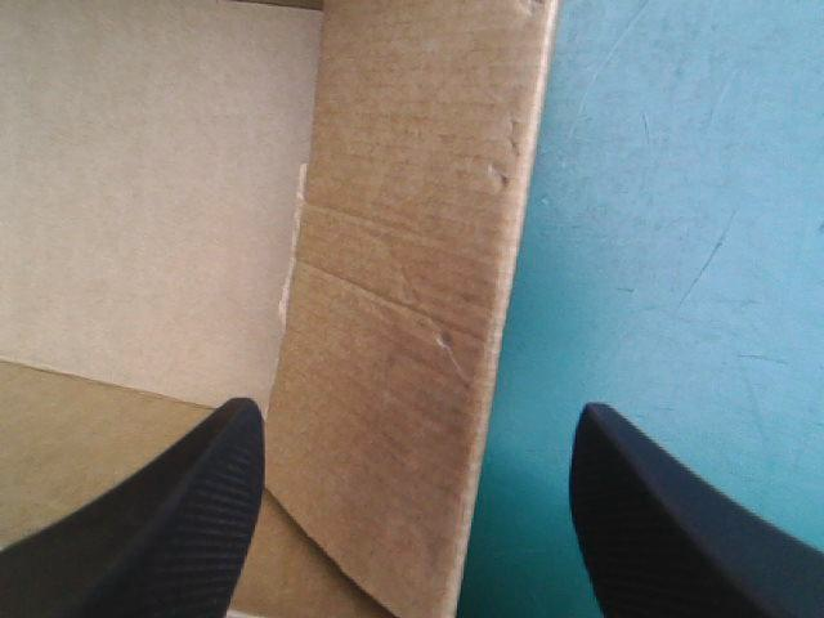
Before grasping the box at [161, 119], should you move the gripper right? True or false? false
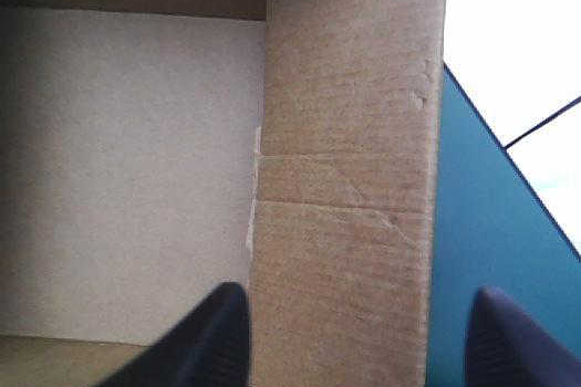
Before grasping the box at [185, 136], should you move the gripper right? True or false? false
